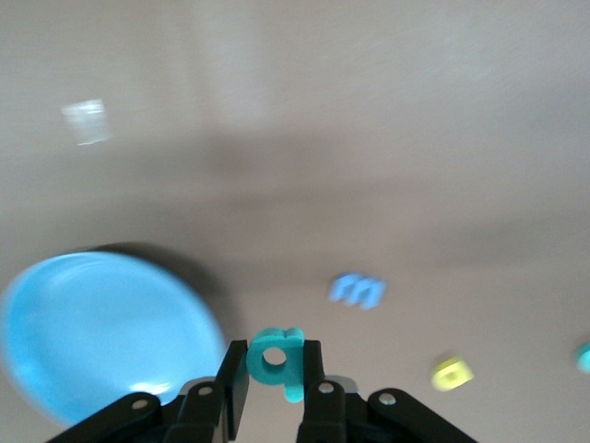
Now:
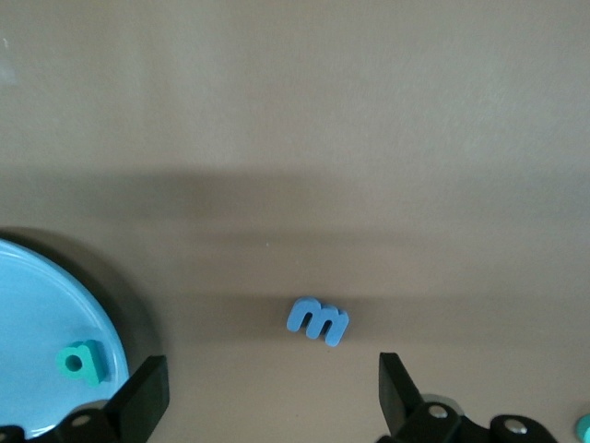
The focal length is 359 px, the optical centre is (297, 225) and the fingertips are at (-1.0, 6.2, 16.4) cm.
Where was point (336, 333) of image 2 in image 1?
[372, 298]
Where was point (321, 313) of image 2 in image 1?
[358, 284]
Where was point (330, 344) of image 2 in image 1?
[368, 307]
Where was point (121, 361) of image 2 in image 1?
[216, 333]
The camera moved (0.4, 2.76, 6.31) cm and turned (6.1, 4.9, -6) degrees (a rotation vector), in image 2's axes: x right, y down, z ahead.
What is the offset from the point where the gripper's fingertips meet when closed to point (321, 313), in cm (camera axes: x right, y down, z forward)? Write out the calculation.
Match in image 1: (358, 284)
Lens distortion: small
Without the rotation = (358, 284) rotated by (-6.1, -4.9, 6) degrees = (319, 328)
Disparity in y = 328 - 313 = 15 px
Pixels from centre = 328 - 225 = 103 px
Depth = (focal length × move down - pixels from centre × move ahead) / disparity = (359 × 2.76 - 103 × 6.31) / 15 = (990.84 - 649.93) / 15 = 340.91 / 15 = 22.7 cm
Right of the camera = (x - centre x) × depth / focal length = (321 - 297) × 22.7 / 359 = 1.5 cm
Down from the camera = (y - centre y) × depth / focal length = (313 - 225) × 22.7 / 359 = 5.6 cm
Offset = (right, down, depth) - fingertips = (1.5, 5.6, 22.7) - (-1.0, 6.2, 16.4) = (2.5, -0.6, 6.3) cm
Between the fingers? no
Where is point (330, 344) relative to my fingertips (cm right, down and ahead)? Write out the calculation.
Match in image 1: (368, 307)
Lens distortion: small
Without the rotation = (368, 307) rotated by (-6.1, -4.9, 6) degrees = (327, 353)
Disparity in y = 353 - 344 = 9 px, too small to triangulate
Depth ≈ 23.1 cm
Right of the camera = (x - centre x) × depth / focal length = (330 - 297) × 23.1 / 359 = 2.1 cm
Down from the camera = (y - centre y) × depth / focal length = (344 - 225) × 23.1 / 359 = 7.7 cm
Offset = (right, down, depth) - fingertips = (2.1, 7.7, 23.1) - (-1.0, 6.2, 16.4) = (3.1, 1.5, 6.7) cm
Between the fingers? no
